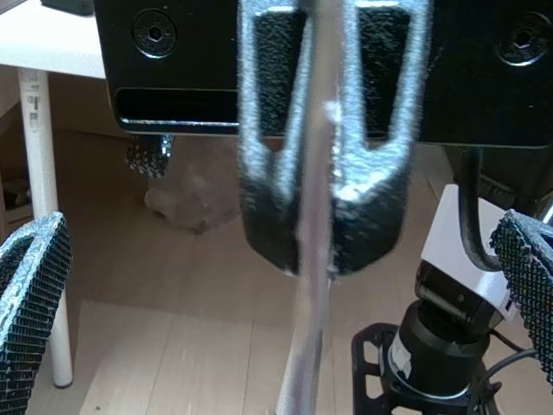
Estimate the distance from the camera to pixel (101,375). Round it.
Answer: ~1.1 m
What's the z-distance of pixel (263,357) from the camera? Round it.
Answer: ~1.3 m
Between pixel (430,335) and pixel (167,318), how much farther out is the latter? Round it.
Answer: ~0.8 m
What's the camera depth reading for pixel (89,141)? Round it.
Answer: ~1.9 m
